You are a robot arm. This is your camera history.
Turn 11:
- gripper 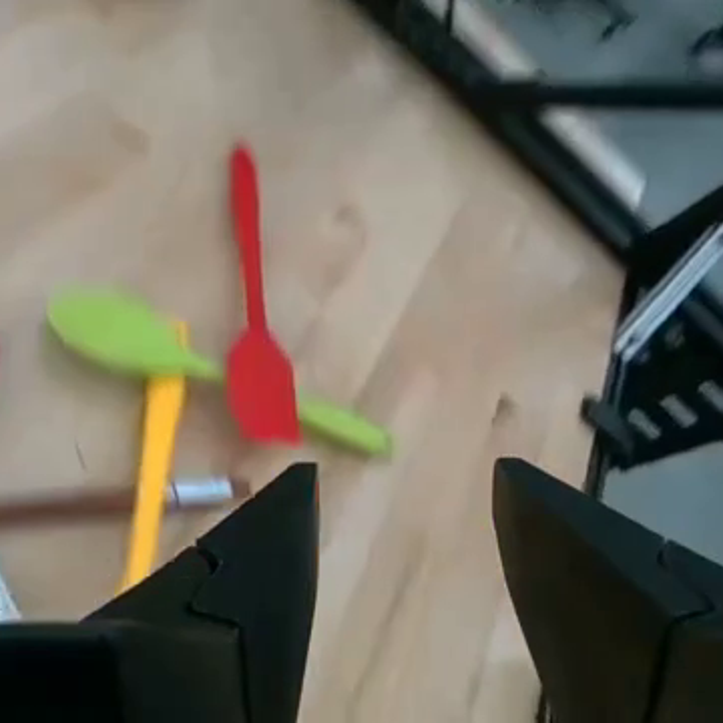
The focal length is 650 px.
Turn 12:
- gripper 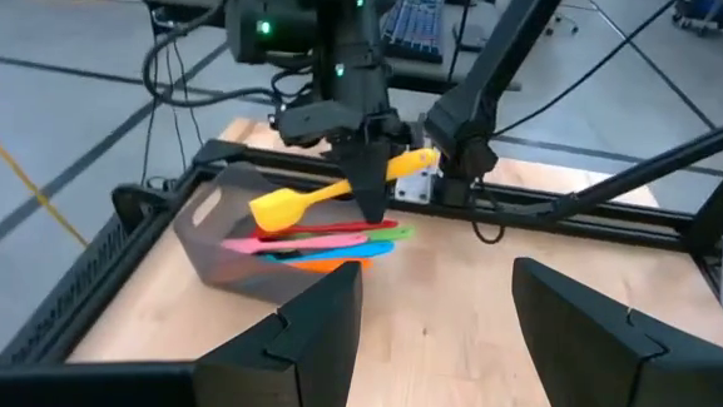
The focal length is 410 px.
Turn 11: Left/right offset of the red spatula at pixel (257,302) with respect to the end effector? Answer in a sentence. Measured left/right from the fingertips, the red spatula at pixel (257,302) sits 5.5 cm left.
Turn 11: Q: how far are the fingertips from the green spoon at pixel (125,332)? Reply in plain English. Straight-line range from the fingertips to the green spoon at pixel (125,332): 22.3 cm.
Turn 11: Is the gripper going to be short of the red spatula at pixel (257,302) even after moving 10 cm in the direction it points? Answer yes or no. yes
